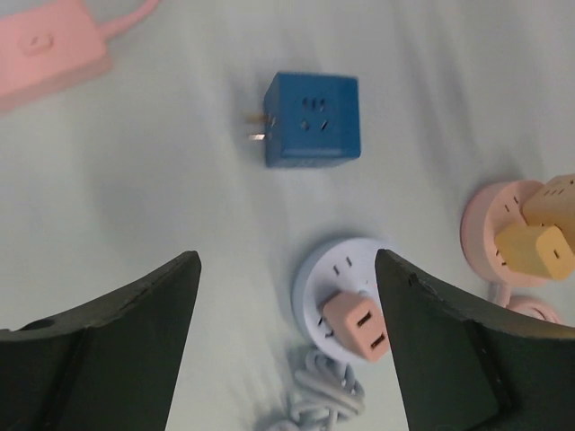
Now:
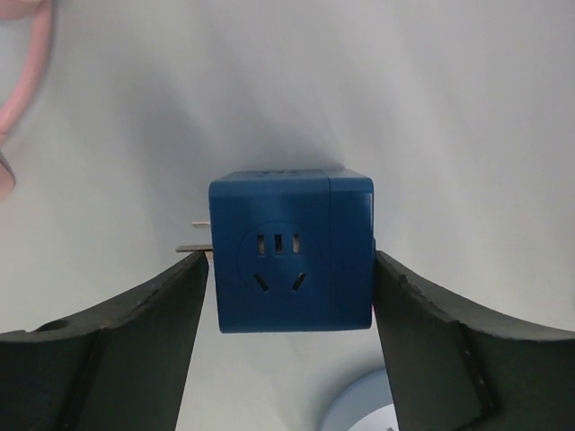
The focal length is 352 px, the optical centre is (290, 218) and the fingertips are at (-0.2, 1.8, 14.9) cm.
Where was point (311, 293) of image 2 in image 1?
[330, 132]
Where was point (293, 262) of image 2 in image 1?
[321, 115]
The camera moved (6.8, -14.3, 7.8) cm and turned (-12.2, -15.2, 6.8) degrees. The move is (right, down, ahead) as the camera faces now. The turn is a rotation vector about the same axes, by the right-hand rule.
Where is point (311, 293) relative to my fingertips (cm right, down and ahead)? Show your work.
Match in image 1: (330, 132)
Lens distortion: small
With the camera's turn undone = (330, 132) rotated by (12.2, 15.2, -6.8) degrees = (421, 26)
Disparity in y = 26 − 293 = -267 px
Pixels from centre = 26 − 218 = -192 px
Depth = (focal length × move down − pixels from centre × move ahead) ÷ disparity = (352 × (-14.3) − (-192) × 7.8) ÷ (-267) = (-5033.6 − (-1497.6)) ÷ (-267) = -3536 ÷ (-267) = 13.2 cm
Right of the camera = (x − centre x) × depth ÷ focal length = (311 − 290) × 13.2 ÷ 352 = 0.8 cm
Down from the camera = (y − centre y) × depth ÷ focal length = (293 − 218) × 13.2 ÷ 352 = 2.8 cm
Offset = (right, down, depth) − fingertips = (0.8, 2.8, 13.2) − (-0.2, 1.8, 14.9) = (1.0, 1.0, -1.7) cm
Between the fingers? yes
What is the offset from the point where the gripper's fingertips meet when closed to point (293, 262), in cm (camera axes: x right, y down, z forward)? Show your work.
Match in image 1: (321, 115)
Lens distortion: small
With the camera's turn undone = (321, 115) rotated by (12.2, 15.2, -6.8) degrees = (408, 8)
Disparity in y = 8 − 262 = -254 px
Pixels from centre = 8 − 218 = -210 px
Depth = (focal length × move down − pixels from centre × move ahead) ÷ disparity = (352 × (-14.3) − (-210) × 7.8) ÷ (-254) = (-5033.6 − (-1638)) ÷ (-254) = -3395.6 ÷ (-254) = 13.4 cm
Right of the camera = (x − centre x) × depth ÷ focal length = (293 − 290) × 13.4 ÷ 352 = 0.1 cm
Down from the camera = (y − centre y) × depth ÷ focal length = (262 − 218) × 13.4 ÷ 352 = 1.7 cm
Offset = (right, down, depth) − fingertips = (0.1, 1.7, 13.4) − (-0.2, 1.8, 14.9) = (0.3, -0.1, -1.5) cm
Between the fingers? maybe
